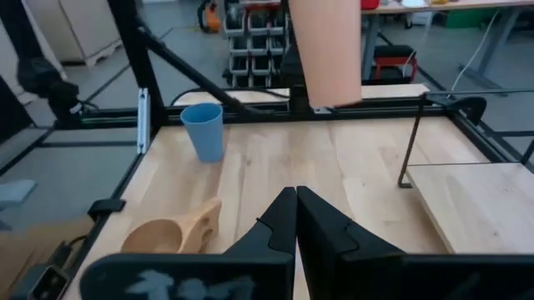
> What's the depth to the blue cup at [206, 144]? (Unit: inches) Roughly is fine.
Roughly 21 inches.
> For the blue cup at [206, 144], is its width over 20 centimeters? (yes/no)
no
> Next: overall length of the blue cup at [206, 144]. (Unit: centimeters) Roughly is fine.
Best guess, 12 centimeters.
